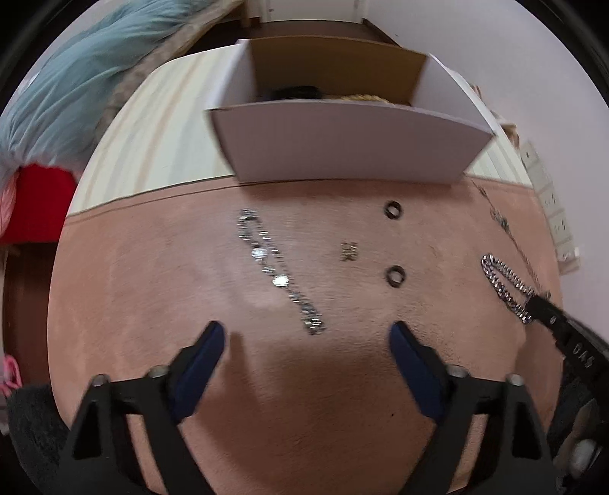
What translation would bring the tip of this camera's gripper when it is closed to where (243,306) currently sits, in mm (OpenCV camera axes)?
(-37, -6, 4)

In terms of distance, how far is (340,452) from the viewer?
10.7 centimetres

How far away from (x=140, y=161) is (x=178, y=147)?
0.044 meters

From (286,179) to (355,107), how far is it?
74 mm

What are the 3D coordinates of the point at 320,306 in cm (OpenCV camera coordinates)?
(0.8, 2.8, 13.6)

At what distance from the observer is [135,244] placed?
0.145m

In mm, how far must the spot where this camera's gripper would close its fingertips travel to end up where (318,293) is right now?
18

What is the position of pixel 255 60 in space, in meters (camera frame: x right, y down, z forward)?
(-0.045, -0.178, 0.151)

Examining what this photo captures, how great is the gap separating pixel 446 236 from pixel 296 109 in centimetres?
13.5

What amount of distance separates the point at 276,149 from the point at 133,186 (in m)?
0.142

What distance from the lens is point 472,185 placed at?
17.0cm

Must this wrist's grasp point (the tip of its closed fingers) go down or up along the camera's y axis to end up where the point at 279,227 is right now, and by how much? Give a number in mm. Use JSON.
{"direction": "up", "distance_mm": 55}

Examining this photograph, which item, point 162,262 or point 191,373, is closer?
point 191,373

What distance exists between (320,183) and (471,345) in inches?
6.35

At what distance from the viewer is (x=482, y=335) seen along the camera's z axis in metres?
0.130

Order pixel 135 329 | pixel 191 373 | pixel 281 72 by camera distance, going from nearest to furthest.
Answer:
pixel 191 373
pixel 135 329
pixel 281 72

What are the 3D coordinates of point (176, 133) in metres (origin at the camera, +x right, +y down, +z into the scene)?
(-0.129, -0.124, 0.181)

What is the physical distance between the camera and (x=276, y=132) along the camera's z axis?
115mm

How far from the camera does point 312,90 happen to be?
6.91 inches

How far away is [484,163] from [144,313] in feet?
1.111

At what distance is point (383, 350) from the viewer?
128 millimetres

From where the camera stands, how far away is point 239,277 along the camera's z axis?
14.0cm

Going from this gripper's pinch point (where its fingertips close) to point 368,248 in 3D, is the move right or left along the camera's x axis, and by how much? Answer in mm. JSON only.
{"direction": "right", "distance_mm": 40}

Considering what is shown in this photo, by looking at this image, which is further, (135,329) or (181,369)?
(135,329)

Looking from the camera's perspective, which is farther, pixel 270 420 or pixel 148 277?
pixel 148 277

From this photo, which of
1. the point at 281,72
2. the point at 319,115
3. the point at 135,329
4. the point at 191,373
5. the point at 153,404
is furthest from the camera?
the point at 281,72

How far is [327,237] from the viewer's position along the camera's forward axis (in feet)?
0.491
